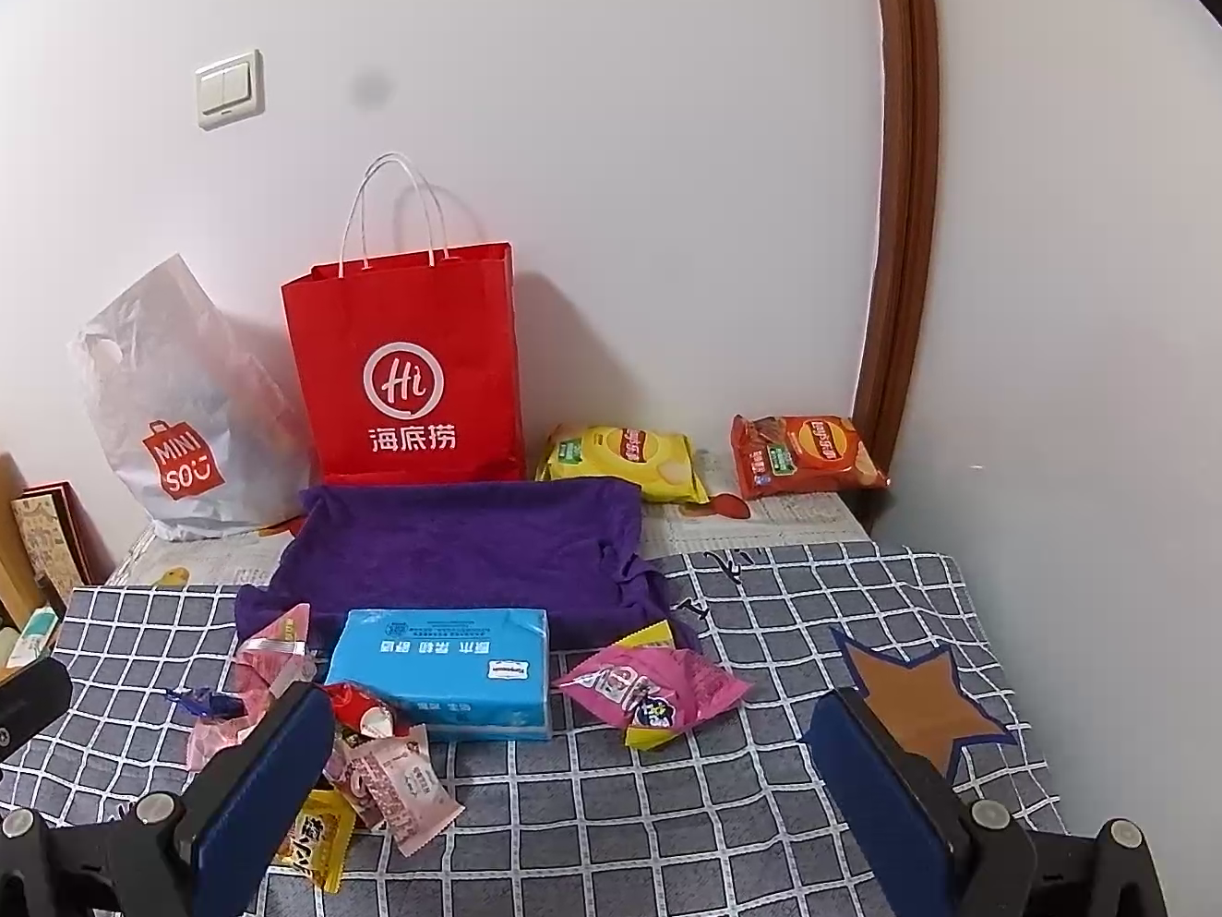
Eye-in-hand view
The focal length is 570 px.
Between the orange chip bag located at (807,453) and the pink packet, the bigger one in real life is the orange chip bag.
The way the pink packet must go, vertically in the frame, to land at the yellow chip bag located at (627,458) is up.
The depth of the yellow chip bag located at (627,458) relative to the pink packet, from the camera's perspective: farther.
